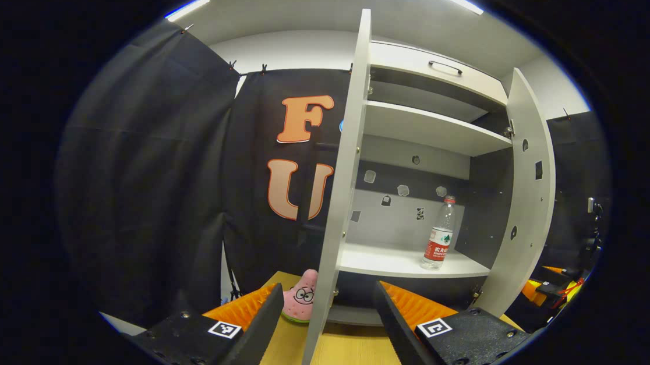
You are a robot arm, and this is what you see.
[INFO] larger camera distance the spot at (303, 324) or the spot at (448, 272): the spot at (303, 324)
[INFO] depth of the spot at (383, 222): 67.8 cm
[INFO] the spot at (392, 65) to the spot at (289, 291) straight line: 88.9 cm
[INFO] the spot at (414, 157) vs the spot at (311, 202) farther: the spot at (311, 202)
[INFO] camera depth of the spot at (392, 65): 42.1 cm
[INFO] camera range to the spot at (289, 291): 53.3 cm
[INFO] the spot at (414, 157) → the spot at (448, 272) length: 49.8 cm
